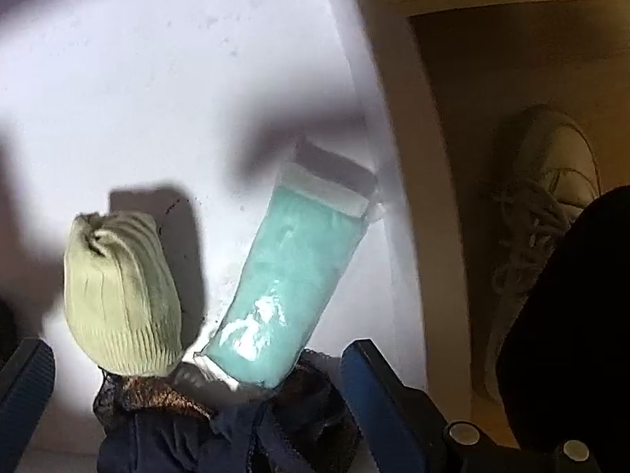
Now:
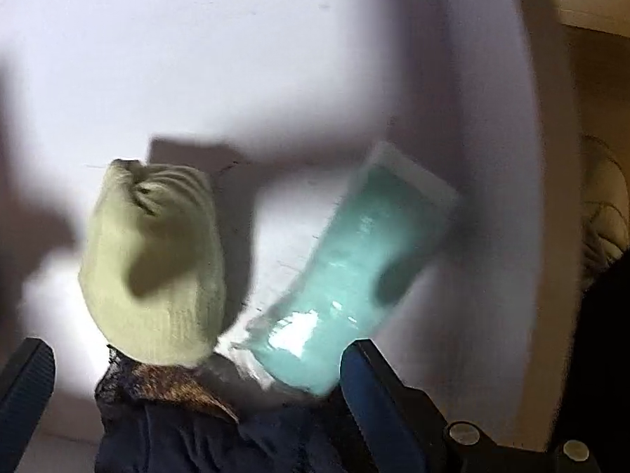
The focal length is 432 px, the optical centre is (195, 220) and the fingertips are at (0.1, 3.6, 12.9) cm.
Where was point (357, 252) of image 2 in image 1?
[276, 262]
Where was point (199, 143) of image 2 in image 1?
[147, 190]
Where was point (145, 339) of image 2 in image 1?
[117, 356]
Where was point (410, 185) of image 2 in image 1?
[313, 199]
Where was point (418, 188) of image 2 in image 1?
[322, 199]
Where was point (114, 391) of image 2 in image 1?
[111, 406]
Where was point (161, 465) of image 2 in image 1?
[149, 461]
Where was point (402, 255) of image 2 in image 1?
[316, 259]
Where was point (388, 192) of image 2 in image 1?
[297, 207]
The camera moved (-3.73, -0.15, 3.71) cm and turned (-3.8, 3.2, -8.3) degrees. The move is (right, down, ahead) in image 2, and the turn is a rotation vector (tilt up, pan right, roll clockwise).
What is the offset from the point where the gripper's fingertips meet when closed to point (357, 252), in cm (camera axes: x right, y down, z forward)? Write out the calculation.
Same point in image 1: (276, 262)
Lens distortion: small
Corrected for the turn = (276, 262) rotated by (3.8, -3.2, 8.3) degrees = (246, 242)
Disparity in x = 246 - 357 = -111 px
Pixels from centre = 246 - 195 = 51 px
Depth = (focal length * move right - pixels from centre * move ahead) / disparity = (432 * (-3.73) - 51 * 3.71) / (-111) = (-1611.36 - 189.21) / (-111) = -1800.57 / (-111) = 16.2 cm
Right of the camera ~ 6.4 cm
Down from the camera ~ 1.3 cm
From the fingertips = (right, down, depth) - fingertips = (6.4, 1.3, 16.2) - (0.1, 3.6, 12.9) = (6.3, -2.3, 3.3) cm
Would the fingertips close on that exact spot? no
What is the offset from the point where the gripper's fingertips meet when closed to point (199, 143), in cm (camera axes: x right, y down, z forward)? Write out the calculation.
Same point in image 1: (147, 190)
Lens distortion: small
Corrected for the turn = (147, 190) rotated by (3.8, -3.2, 8.3) degrees = (129, 152)
Disparity in x = 129 - 199 = -70 px
Pixels from centre = 129 - 195 = -66 px
Depth = (focal length * move right - pixels from centre * move ahead) / disparity = (432 * (-3.73) - (-66) * 3.71) / (-70) = (-1611.36 - (-244.86)) / (-70) = -1366.5 / (-70) = 19.5 cm
Right of the camera = (x - centre x) * depth / focal length = (199 - 195) * 19.5 / 432 = 0.2 cm
Down from the camera = (y - centre y) * depth / focal length = (143 - 220) * 19.5 / 432 = -3.5 cm
From the fingertips = (right, down, depth) - fingertips = (0.2, -3.5, 19.5) - (0.1, 3.6, 12.9) = (0.1, -7.1, 6.6) cm
Would the fingertips close on that exact spot? no
